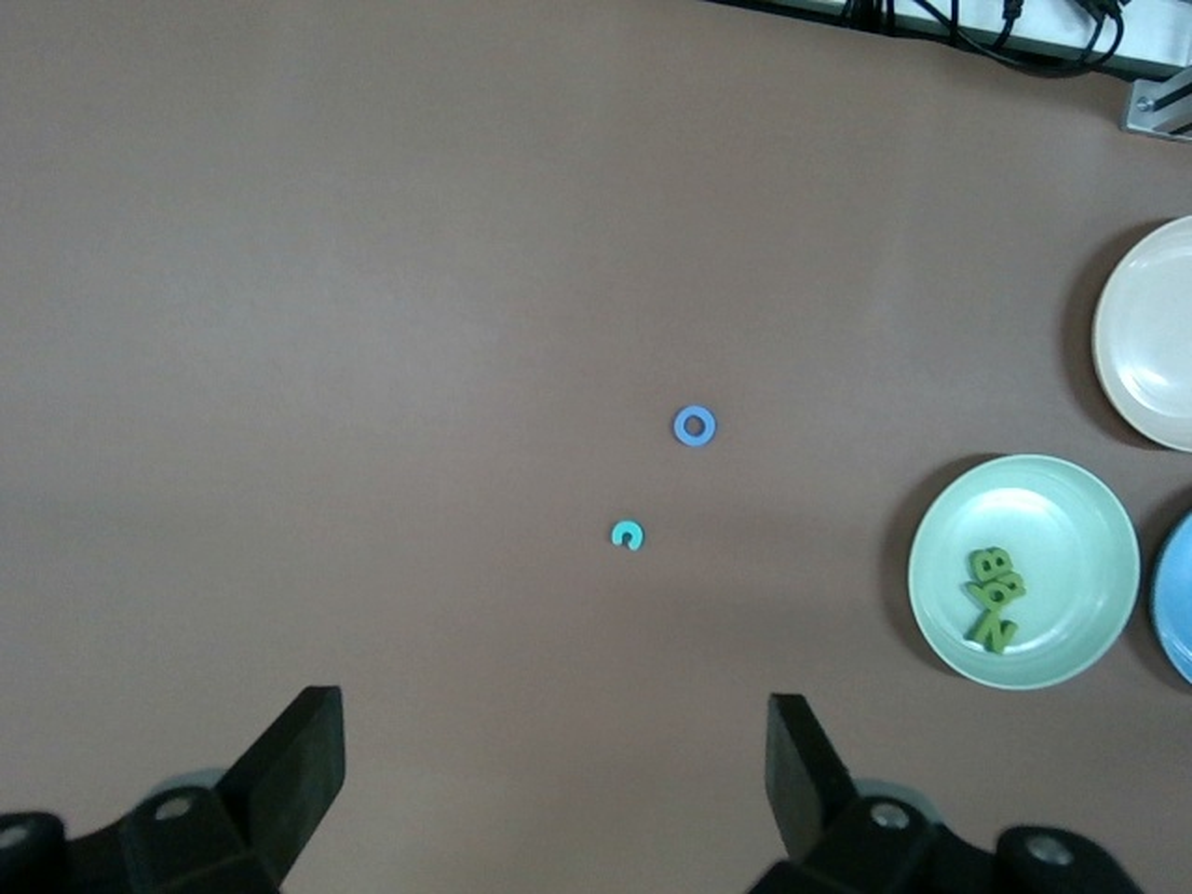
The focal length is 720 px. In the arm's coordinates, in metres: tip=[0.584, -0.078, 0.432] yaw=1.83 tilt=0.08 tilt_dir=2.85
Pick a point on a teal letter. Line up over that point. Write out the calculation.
Teal letter: pixel (628, 537)
Spot straight below the gripper: (569, 519)
Error right in the picture ≈ 0.049 m
Error up in the picture ≈ -0.016 m
Picture right, in the arm's axes = (cos(yaw), sin(yaw)) = (cos(1.83), sin(1.83)) = (-0.256, 0.967)
Picture up, in the arm's axes = (-sin(yaw), cos(yaw)) = (-0.967, -0.256)
Move = error right * picture right + error up * picture up = 0.049 * (-0.256, 0.967) + (-0.016) * (-0.967, -0.256) = (0.003, 0.051) m
Target = tip + move = (0.584, -0.078) + (0.003, 0.051) = (0.587, -0.027) m
Length of the move = sqrt(0.003^2 + 0.051^2) = 0.051 m
Lined up to begin with (within 0.02 m)? 0.051 >= 0.02, so no
